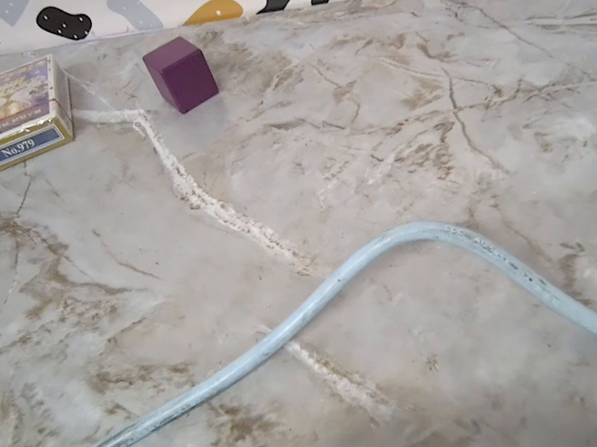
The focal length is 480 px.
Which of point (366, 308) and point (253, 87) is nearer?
point (366, 308)

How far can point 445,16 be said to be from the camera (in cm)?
34.2

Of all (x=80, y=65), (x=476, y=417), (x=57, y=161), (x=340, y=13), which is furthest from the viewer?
(x=80, y=65)

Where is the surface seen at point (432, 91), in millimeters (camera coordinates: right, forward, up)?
(83, 289, 73)

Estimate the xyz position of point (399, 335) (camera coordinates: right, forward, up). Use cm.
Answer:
(4.1, 18.7, -4.2)

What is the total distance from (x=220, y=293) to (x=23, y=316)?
0.324 ft

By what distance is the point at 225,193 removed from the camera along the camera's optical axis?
275 millimetres

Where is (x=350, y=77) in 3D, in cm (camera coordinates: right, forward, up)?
(3.6, 31.9, 8.7)

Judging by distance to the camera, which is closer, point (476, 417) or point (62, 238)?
point (476, 417)

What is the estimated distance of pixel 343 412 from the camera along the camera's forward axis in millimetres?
173

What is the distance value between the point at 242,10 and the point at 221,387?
35.1 cm

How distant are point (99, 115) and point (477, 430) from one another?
31.4 cm

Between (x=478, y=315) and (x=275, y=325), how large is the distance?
0.279ft

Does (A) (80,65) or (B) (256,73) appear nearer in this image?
(B) (256,73)

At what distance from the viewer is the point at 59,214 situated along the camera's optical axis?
30.1 cm

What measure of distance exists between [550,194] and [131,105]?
279mm

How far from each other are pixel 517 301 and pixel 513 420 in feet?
0.15

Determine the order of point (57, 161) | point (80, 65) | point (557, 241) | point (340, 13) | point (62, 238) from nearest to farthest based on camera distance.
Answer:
point (557, 241)
point (62, 238)
point (57, 161)
point (340, 13)
point (80, 65)

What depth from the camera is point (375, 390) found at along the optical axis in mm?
175

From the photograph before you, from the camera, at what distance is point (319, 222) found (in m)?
0.24

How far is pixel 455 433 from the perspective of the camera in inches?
6.12

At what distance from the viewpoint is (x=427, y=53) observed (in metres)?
0.32

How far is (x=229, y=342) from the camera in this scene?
0.21m
